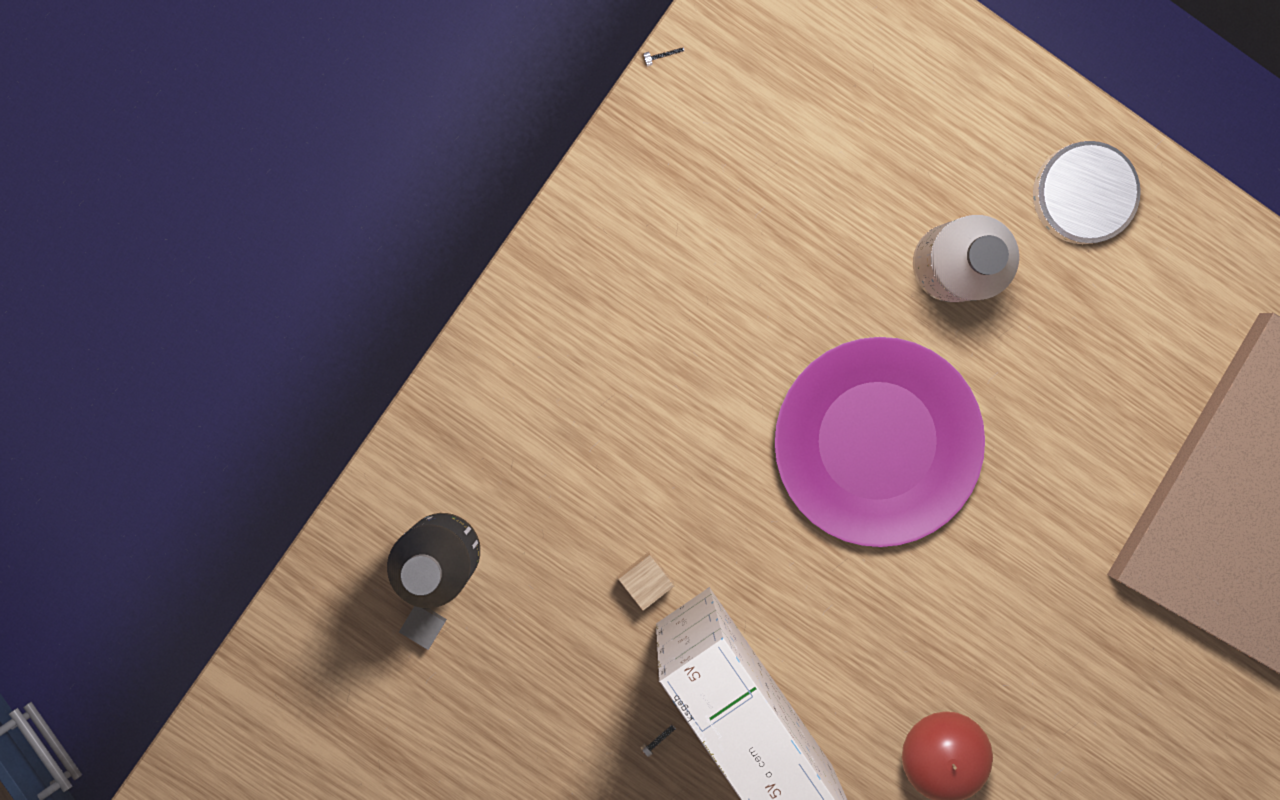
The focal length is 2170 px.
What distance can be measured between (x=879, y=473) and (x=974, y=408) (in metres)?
0.097

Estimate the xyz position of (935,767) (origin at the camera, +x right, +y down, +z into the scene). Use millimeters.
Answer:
(244, 303, 1785)

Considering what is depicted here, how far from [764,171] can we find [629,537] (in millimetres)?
332

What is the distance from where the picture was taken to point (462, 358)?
1.842m

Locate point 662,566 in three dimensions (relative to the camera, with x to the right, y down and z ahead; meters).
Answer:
(0.019, 0.142, 1.848)

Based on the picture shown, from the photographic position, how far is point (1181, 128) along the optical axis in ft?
8.238

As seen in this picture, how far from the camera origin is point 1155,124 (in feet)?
8.238

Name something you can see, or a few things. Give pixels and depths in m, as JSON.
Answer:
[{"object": "block", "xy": [423, 626], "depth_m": 1.831}]

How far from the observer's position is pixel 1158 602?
71.09 inches

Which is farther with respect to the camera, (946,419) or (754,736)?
(946,419)

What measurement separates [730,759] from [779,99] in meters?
0.590

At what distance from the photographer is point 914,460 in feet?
6.039

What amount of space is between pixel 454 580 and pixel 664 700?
0.827 ft

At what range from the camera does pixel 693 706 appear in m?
1.544

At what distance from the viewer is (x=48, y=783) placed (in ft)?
8.148

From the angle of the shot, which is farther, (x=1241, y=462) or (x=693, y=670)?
(x=1241, y=462)

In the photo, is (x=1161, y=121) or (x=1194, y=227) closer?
(x=1194, y=227)

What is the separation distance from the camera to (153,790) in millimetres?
1854
